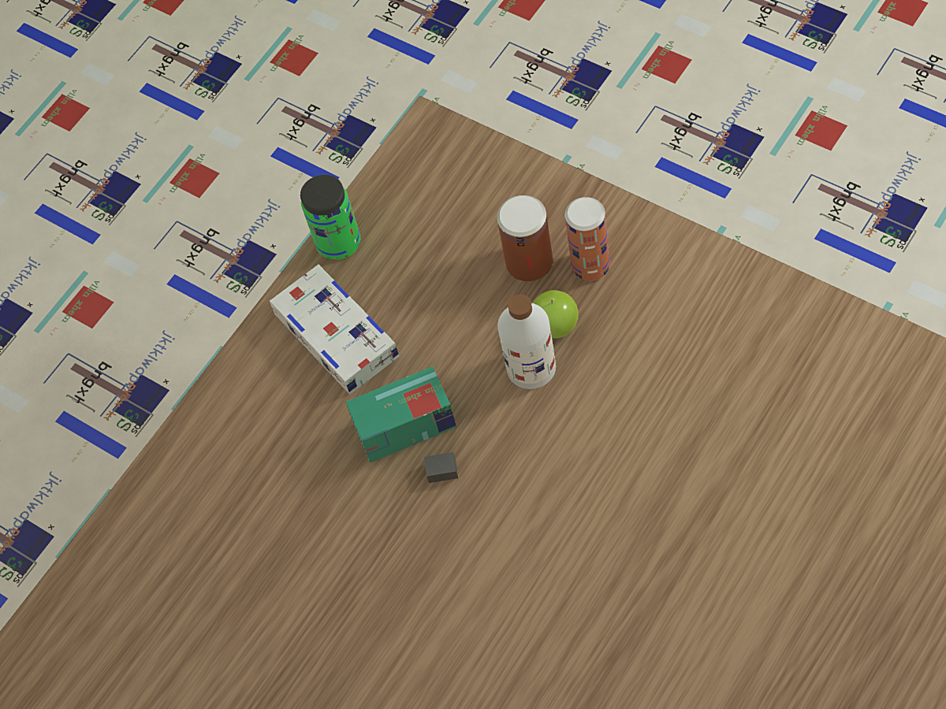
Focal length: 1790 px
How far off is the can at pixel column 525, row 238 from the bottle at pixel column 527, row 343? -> 0.16 meters
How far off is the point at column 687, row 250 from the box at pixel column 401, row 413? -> 0.47 meters
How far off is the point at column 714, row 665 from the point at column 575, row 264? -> 0.58 meters
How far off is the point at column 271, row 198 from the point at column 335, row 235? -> 0.93 meters
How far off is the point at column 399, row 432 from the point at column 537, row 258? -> 0.31 meters
